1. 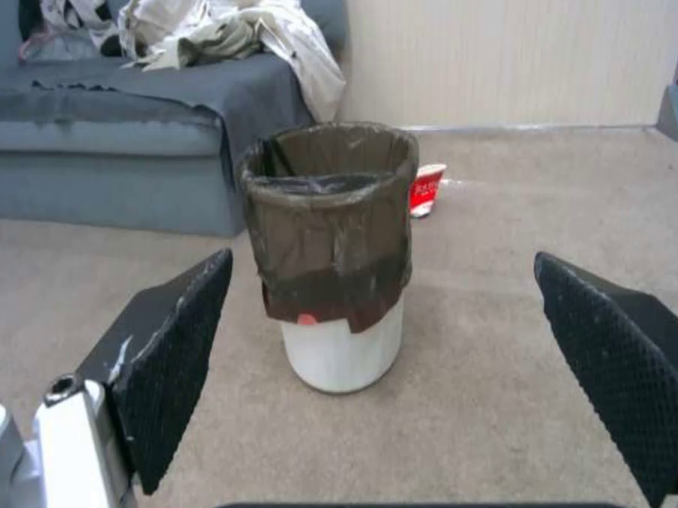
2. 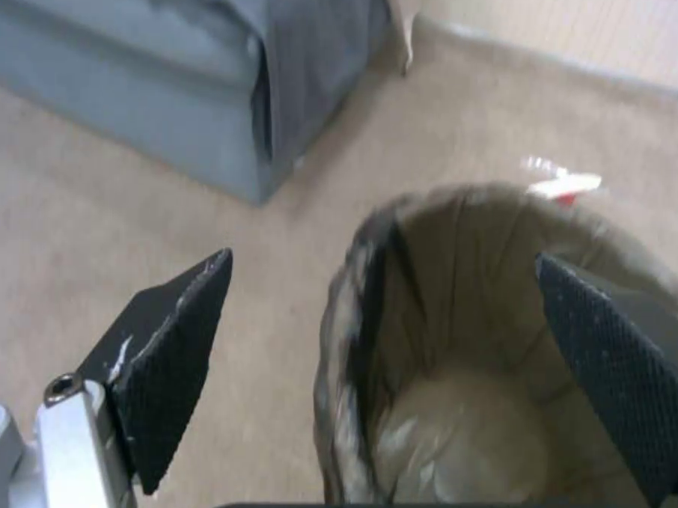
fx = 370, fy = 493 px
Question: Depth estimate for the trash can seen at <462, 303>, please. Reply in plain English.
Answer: Maybe 31.4 cm.

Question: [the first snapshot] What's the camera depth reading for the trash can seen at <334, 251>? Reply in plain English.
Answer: Looks like 42.7 cm.

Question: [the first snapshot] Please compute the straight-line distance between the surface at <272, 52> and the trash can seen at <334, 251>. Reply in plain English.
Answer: That's roughly 84.0 cm.

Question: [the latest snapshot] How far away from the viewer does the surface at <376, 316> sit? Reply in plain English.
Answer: Looks like 24.8 cm.

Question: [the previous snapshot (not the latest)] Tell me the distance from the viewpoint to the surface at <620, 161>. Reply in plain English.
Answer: Its depth is about 105.4 cm.

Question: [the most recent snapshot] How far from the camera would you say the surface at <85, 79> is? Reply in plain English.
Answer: Roughly 62.3 cm from the viewpoint.

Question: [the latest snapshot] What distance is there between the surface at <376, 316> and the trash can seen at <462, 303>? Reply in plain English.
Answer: It comes to 10.4 cm.

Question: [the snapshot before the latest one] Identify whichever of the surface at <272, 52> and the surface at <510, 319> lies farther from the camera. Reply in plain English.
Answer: Looks like the surface at <272, 52>.

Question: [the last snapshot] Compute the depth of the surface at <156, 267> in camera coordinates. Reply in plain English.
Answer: The depth is 53.9 cm.

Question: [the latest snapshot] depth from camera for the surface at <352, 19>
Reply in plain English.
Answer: Around 59.8 cm.

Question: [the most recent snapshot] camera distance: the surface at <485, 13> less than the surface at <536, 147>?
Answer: nope

